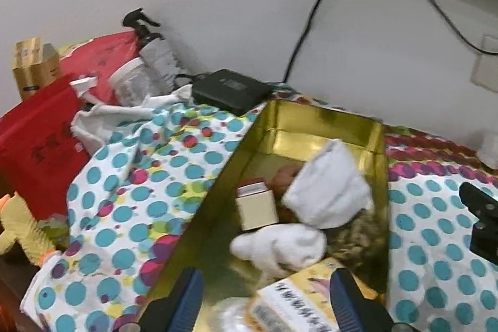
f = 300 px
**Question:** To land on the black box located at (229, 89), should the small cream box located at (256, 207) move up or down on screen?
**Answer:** up

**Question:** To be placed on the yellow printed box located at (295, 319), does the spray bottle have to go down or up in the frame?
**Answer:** down

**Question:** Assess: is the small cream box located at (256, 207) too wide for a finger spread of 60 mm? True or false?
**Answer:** false

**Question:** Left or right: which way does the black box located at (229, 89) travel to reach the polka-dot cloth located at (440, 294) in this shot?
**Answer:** right

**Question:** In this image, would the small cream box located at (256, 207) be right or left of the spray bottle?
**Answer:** right

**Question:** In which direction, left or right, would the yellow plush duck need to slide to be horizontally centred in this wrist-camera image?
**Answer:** right

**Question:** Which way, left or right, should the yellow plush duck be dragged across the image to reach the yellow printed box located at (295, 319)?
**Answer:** right

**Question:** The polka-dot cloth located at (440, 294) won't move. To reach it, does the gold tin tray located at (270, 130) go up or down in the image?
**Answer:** down

